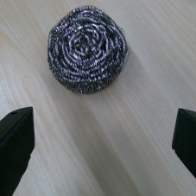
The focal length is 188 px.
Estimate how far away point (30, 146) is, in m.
0.090
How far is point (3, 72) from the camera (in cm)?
16.7
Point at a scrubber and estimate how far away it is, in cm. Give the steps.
Location: (88, 48)
Opposite edges: (57, 79), (115, 22)
Apparent size = √((115 − 57)² + (79 − 22)²) = 81 px
Actual size ≈ 5.6 cm
Distance = focal length × actual size ÷ apparent size = 188 × 5.6 ÷ 81 = 13.0 cm
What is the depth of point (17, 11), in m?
0.176
